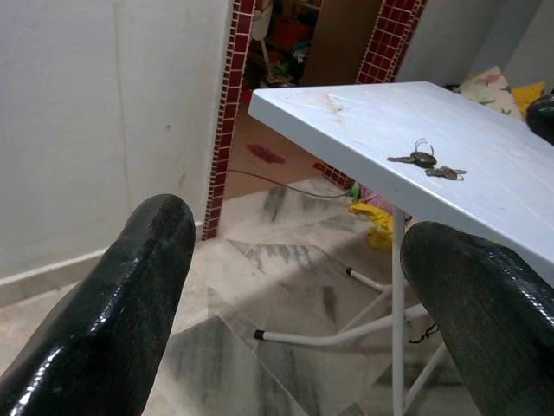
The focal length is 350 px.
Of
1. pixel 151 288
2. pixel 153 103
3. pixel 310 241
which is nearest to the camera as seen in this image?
pixel 151 288

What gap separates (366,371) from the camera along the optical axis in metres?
1.031

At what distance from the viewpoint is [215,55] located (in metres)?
1.003

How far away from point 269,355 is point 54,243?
0.670m

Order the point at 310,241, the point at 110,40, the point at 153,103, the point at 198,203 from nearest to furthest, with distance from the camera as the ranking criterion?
1. the point at 110,40
2. the point at 153,103
3. the point at 198,203
4. the point at 310,241

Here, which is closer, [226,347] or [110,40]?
[110,40]

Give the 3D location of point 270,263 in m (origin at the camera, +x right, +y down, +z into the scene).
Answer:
(-0.026, 0.221, 1.323)

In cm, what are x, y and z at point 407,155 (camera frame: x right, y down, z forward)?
(19.7, -7.5, 53.6)

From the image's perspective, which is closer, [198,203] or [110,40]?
[110,40]

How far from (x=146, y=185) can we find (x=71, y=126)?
275 millimetres

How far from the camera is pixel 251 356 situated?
0.989m

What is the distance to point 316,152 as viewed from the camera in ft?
1.812

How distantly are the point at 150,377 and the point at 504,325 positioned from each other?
69mm

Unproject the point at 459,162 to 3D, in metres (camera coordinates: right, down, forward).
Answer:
(0.297, -0.069, 0.573)

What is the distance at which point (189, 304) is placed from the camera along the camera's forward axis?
3.556 ft

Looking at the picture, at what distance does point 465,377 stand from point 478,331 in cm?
1.3

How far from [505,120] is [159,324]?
1.136m

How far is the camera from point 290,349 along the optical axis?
3.397ft

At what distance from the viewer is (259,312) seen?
3.675ft

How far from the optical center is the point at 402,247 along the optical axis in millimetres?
105

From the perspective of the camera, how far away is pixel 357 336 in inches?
34.82

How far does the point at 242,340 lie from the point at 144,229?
40.31 inches

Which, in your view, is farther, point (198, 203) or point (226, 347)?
point (198, 203)
